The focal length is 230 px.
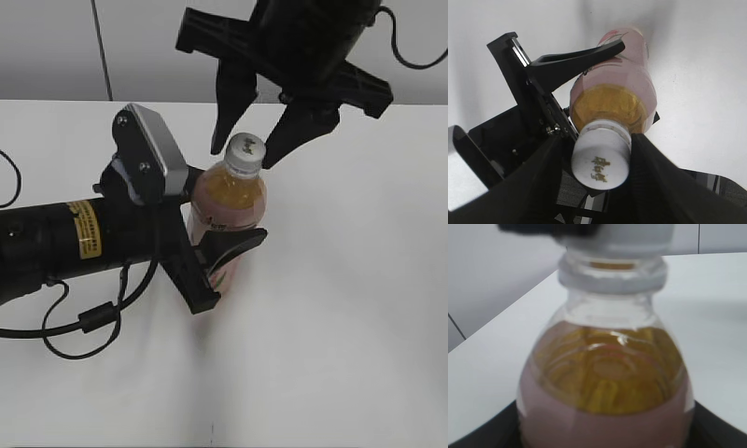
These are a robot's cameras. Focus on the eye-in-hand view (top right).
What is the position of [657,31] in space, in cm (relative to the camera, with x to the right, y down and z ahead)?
(7.4, -9.2, 29.1)

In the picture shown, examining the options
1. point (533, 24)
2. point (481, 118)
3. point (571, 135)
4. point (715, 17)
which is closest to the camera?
point (571, 135)

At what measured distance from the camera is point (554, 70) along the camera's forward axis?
176mm

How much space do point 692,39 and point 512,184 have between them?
270 mm

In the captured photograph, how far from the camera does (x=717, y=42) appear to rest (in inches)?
10.69

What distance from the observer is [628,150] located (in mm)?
114

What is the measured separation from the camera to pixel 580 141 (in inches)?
4.54

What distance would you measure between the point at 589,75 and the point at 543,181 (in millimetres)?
96

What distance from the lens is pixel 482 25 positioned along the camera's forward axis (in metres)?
0.386

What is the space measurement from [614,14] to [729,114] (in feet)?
0.638

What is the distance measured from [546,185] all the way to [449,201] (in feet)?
0.270

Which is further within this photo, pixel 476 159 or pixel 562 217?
pixel 562 217

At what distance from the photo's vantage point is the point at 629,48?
0.681ft

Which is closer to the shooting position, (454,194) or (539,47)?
(454,194)

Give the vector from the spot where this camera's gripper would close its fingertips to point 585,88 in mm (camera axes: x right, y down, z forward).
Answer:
(-8, -36, 35)

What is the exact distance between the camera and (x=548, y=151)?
0.319 ft

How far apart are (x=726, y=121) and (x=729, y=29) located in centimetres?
11.1

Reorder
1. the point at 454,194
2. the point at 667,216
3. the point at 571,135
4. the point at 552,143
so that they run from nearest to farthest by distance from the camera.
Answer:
the point at 667,216, the point at 552,143, the point at 454,194, the point at 571,135

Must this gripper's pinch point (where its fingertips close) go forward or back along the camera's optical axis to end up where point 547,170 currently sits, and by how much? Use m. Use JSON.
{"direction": "back", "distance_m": 0.031}

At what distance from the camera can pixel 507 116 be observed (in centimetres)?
19.1

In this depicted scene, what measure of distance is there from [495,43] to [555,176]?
0.446ft

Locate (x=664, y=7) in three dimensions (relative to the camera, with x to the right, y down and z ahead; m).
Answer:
(0.080, -0.117, 0.281)

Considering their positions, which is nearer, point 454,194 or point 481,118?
point 454,194

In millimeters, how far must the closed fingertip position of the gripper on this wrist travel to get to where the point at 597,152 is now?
11

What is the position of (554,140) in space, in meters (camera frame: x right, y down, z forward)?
(-0.021, 0.017, 0.108)

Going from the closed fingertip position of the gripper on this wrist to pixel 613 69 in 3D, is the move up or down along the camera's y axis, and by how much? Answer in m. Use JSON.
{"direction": "up", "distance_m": 0.049}

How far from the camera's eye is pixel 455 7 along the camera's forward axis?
39.5 centimetres
